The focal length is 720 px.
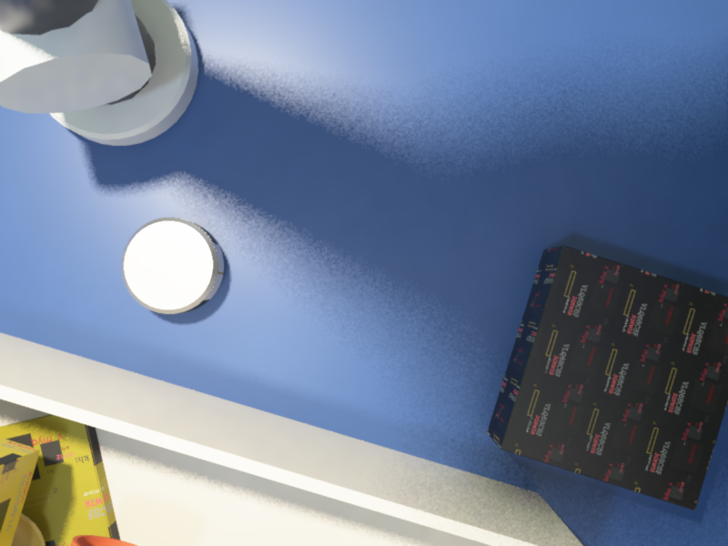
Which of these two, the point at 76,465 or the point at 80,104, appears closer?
the point at 80,104

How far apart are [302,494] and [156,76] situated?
0.395 metres

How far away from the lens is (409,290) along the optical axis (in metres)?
0.664

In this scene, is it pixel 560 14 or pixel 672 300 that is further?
pixel 560 14

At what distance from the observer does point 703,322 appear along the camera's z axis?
1.950ft

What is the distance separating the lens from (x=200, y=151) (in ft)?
2.188

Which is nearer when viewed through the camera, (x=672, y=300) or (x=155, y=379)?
(x=672, y=300)

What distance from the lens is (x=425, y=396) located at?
2.171 feet

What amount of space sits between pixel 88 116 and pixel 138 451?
30.3cm

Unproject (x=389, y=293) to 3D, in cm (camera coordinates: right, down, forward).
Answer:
(2.4, 1.9, 66.4)

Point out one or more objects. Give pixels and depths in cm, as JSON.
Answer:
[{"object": "box", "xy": [617, 376], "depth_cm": 59.3}]

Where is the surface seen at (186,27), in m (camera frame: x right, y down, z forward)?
(-0.159, -0.219, 0.646)

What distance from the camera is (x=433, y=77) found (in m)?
0.668

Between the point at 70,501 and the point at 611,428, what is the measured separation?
471 mm

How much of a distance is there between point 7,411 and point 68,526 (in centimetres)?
11.8

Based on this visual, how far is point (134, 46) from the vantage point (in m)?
0.505

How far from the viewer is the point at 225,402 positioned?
2.130 ft

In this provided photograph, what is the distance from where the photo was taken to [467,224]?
665 mm
